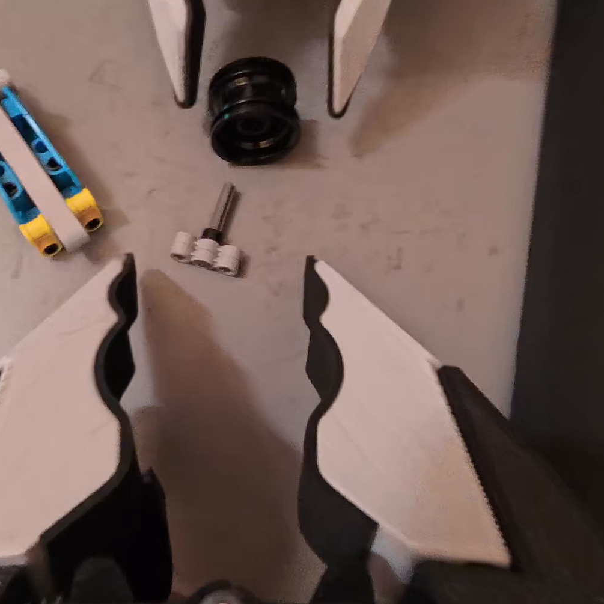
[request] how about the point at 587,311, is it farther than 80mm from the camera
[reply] yes
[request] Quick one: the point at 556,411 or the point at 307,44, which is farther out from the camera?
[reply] When the point at 307,44 and the point at 556,411 are compared by camera distance, the farther is the point at 307,44.
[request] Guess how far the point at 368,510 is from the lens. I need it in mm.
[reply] The point at 368,510 lies at roughly 69mm from the camera.
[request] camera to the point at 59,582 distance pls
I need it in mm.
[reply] From the lens, the point at 59,582 is about 60mm away.
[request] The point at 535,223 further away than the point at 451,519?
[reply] yes
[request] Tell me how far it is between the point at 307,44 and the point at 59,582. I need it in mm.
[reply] A straight line from the point at 307,44 to the point at 59,582 would be 198mm long.
